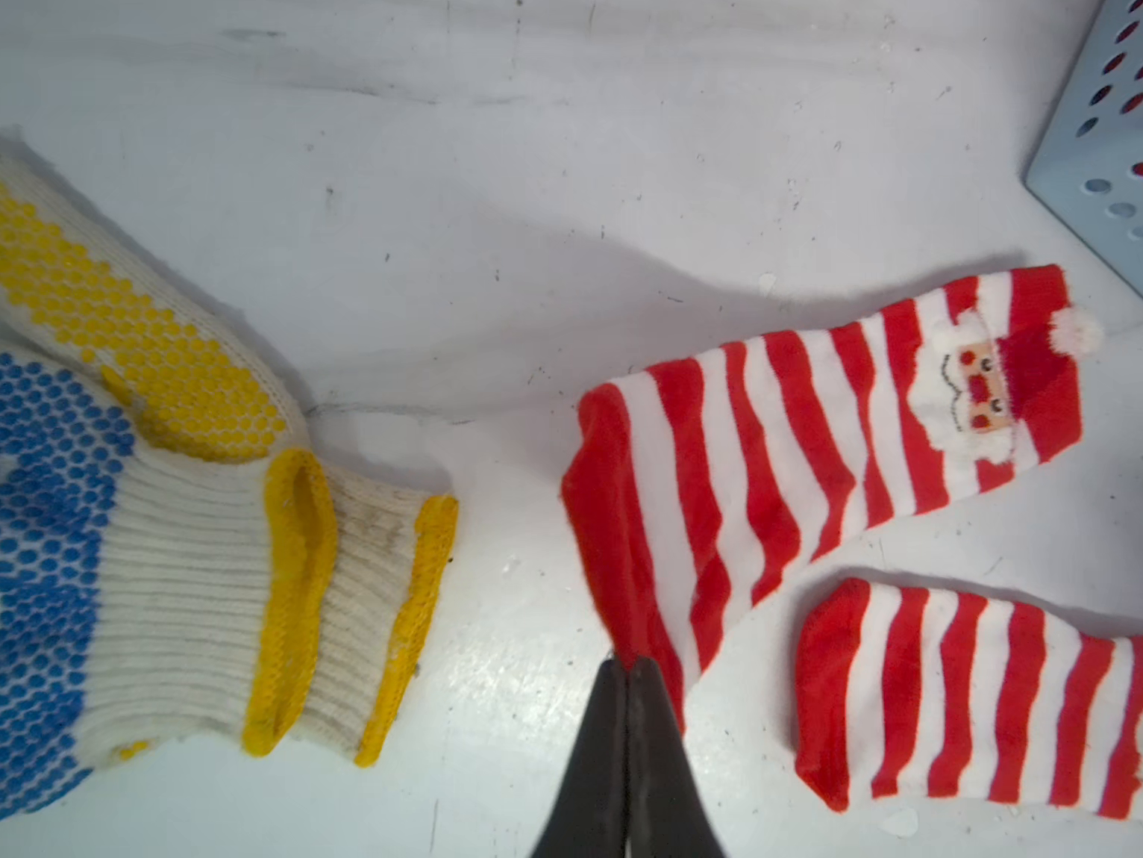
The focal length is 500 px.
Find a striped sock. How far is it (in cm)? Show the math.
Position in the image: (955, 694)
Edges: (1027, 802), (1036, 607)
Span in pixels = sqrt((1036 - 1027)^2 + (802 - 607)^2) = 195 px
Actual span: about 7.9 cm
Distance from the camera = focal length * actual span / span in pixels = 500 * 7.9 / 195 = 20.3 cm
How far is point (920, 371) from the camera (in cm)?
19.6
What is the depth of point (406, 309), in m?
0.159
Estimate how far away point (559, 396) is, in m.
0.170
